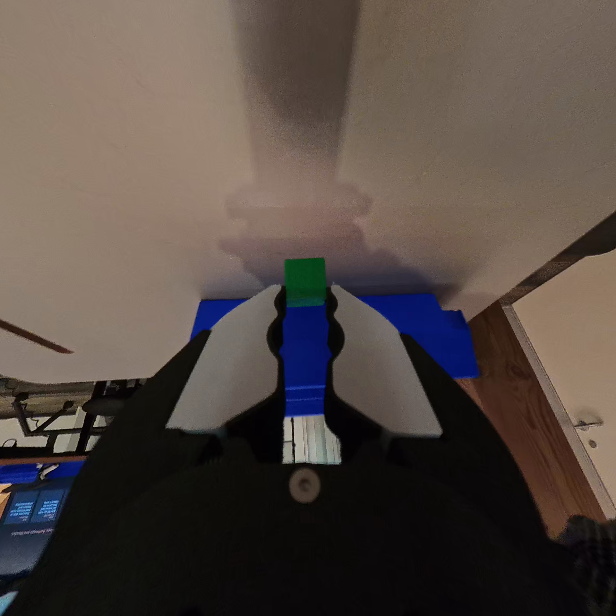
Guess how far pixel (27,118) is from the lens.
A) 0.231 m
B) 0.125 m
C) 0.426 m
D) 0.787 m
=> B
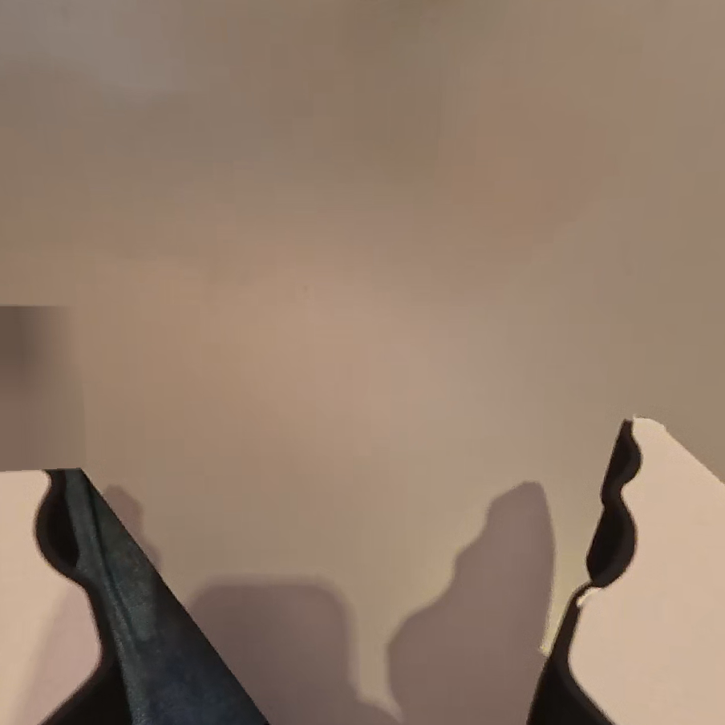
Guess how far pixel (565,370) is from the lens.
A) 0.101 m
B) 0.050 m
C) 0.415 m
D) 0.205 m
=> D
